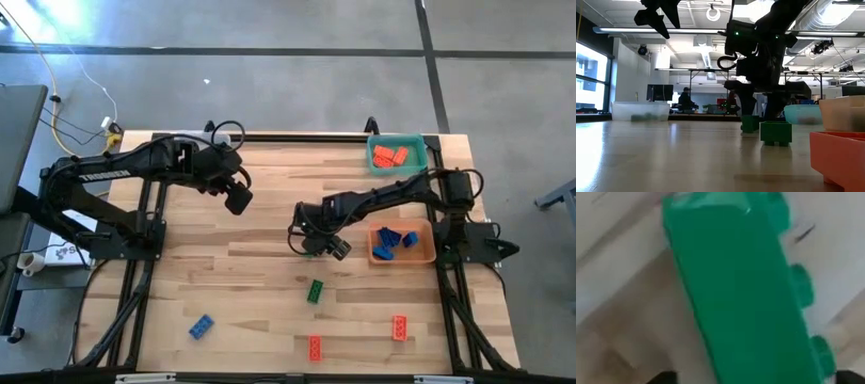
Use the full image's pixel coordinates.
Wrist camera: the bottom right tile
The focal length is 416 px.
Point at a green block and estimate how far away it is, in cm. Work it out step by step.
Location: (753, 339)
Edge pixels: (708, 356), (804, 324)
Span in pixels = √((804 - 708)² + (356 - 324)²) = 101 px
True span ≈ 2.0 cm
Depth = focal length × true span / span in pixels = 416 × 2.0 / 101 = 8.2 cm
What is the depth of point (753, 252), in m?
0.082
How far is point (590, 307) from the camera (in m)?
0.105
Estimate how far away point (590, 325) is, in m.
0.106
